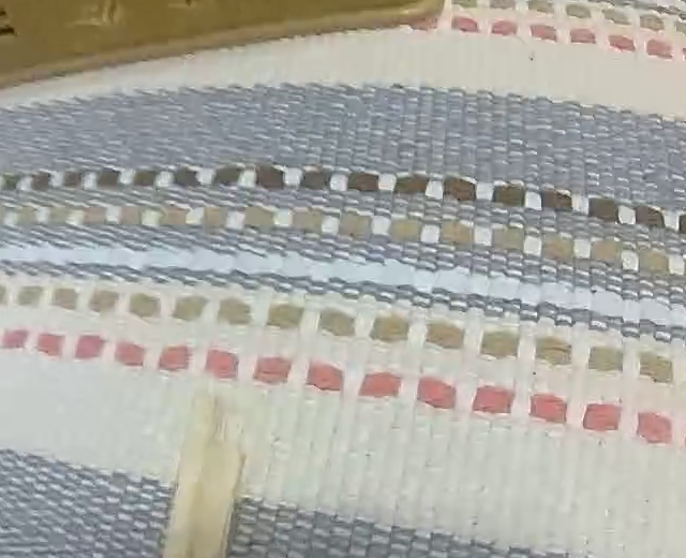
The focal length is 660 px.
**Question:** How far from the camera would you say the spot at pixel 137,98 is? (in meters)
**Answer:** That's 0.213 m.

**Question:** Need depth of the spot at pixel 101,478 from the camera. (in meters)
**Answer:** I'd estimate 0.148 m.

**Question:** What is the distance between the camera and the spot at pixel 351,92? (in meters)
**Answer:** About 0.198 m.

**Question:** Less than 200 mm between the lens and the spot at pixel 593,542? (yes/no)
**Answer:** Yes

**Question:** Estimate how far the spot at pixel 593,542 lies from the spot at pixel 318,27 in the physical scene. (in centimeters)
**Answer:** ~17.1 cm

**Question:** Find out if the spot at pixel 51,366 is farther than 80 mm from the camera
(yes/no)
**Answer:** Yes

